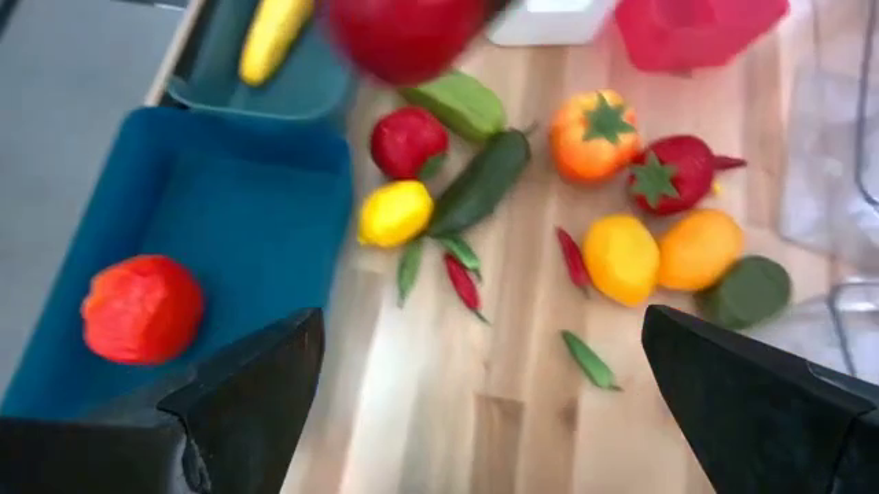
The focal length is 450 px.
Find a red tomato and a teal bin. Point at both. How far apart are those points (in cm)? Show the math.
Red tomato: at (142, 310), depth: about 30.4 cm
Teal bin: at (306, 95), depth: about 43.6 cm
Gap across the image: about 20.8 cm
Depth gap = 43.6 - 30.4 = 13.2 cm
Distance = sqrt(gap across the image^2 + depth gap^2) = sqrt(20.8^2 + 13.2^2) = 24.6 cm
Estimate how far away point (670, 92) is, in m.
0.45
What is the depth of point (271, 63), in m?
0.43
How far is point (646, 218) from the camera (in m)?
0.41
